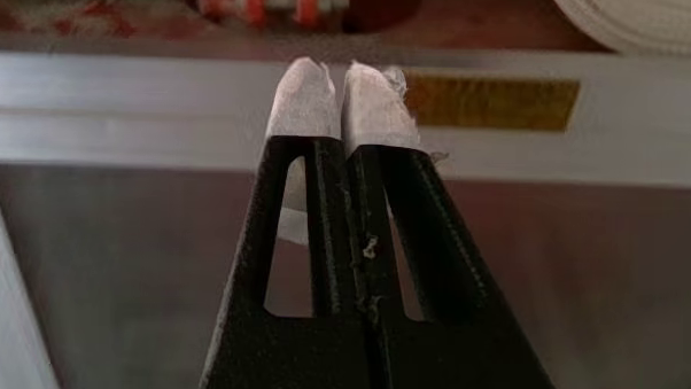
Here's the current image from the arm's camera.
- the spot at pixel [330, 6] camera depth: 389 mm
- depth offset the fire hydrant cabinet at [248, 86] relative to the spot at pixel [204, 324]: -156 mm
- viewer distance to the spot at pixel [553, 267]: 496 mm
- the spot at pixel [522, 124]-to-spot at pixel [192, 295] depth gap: 111 mm
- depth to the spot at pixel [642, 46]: 402 mm
